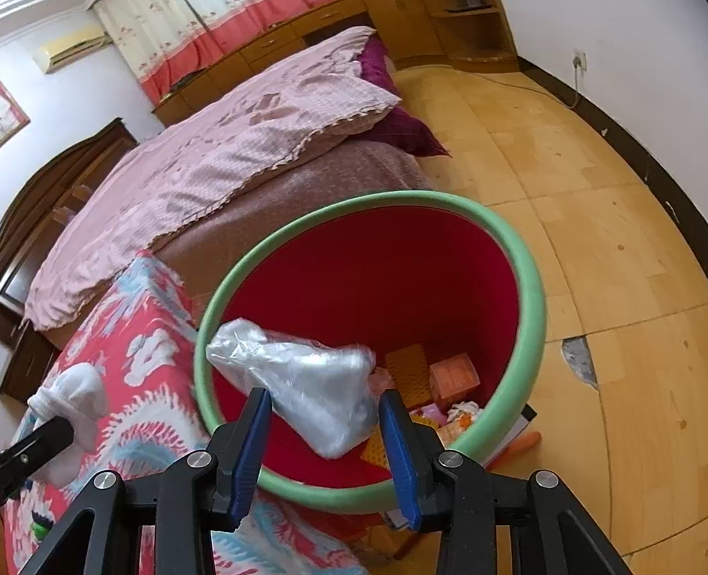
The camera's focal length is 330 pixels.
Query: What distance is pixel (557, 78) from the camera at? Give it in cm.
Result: 113.8
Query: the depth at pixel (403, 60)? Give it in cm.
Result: 215.4
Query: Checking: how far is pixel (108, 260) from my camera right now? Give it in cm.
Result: 80.8
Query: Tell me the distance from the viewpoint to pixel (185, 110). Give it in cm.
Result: 257.7
